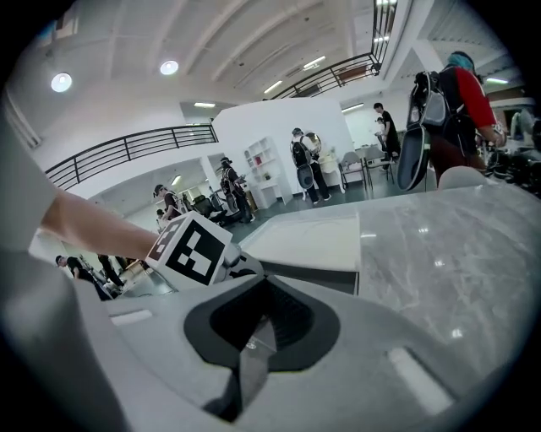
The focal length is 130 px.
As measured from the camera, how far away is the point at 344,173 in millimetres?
2470

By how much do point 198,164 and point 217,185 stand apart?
1.047 metres

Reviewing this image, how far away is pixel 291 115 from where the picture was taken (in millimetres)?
2642

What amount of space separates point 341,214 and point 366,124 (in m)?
4.914

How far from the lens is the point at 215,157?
4104 millimetres

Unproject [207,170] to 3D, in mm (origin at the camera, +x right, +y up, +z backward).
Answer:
(-1958, 1393, -3789)

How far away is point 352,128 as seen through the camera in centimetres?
332.5

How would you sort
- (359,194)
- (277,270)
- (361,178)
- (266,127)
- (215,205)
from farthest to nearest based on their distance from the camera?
1. (215,205)
2. (266,127)
3. (361,178)
4. (359,194)
5. (277,270)

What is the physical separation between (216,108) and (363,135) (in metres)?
5.857

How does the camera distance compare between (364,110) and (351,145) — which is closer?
(351,145)

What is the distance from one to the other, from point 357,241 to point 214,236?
203 mm

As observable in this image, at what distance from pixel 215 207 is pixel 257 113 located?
9.474 ft

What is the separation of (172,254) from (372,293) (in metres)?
0.280

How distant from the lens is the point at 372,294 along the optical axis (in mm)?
152

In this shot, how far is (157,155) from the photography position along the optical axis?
2.803m

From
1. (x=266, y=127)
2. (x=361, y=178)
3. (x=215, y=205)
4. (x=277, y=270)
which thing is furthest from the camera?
(x=215, y=205)

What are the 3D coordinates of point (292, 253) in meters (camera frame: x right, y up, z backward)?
(0.045, -0.072, -0.222)

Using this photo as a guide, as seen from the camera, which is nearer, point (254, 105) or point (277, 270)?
point (277, 270)

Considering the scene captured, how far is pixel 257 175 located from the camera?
380.3 centimetres

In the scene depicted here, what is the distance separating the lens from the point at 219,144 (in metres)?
4.011

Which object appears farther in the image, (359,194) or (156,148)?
(156,148)

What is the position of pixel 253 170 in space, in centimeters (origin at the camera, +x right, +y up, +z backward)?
(-45.9, 132.3, -378.8)

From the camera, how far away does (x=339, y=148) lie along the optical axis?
8.191 ft
